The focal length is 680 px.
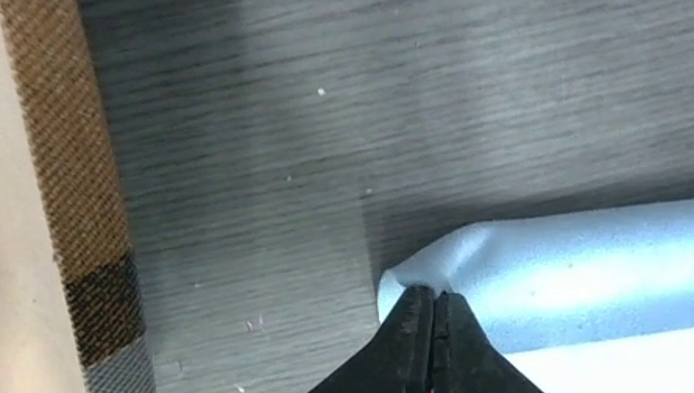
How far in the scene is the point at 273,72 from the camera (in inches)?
5.46

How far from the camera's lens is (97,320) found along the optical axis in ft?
0.35

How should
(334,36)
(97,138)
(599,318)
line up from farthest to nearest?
1. (599,318)
2. (334,36)
3. (97,138)

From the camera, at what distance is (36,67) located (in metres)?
0.09

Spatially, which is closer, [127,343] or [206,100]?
[127,343]

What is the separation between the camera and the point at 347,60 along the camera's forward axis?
0.14m

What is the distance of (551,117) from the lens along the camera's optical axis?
14.7 cm

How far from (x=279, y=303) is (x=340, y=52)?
6.5 centimetres

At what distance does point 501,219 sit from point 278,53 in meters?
0.07

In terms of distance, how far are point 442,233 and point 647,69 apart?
60mm

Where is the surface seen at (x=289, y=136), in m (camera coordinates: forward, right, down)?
(0.146, -0.012, -0.013)

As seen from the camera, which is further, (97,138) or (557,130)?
(557,130)

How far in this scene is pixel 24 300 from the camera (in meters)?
0.16

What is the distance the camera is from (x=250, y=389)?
0.18 metres

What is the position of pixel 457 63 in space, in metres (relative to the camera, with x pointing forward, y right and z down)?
(0.140, 0.023, -0.028)

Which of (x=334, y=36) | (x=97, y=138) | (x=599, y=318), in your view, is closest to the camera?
(x=97, y=138)

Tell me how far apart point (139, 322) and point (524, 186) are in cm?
8.9

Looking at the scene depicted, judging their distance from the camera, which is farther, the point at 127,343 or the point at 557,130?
the point at 557,130

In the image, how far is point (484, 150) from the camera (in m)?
0.15

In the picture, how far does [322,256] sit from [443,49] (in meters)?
0.06

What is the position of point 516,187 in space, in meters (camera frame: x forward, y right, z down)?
(0.156, 0.040, -0.002)

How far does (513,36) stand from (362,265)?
64mm

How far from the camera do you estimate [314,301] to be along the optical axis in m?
0.17
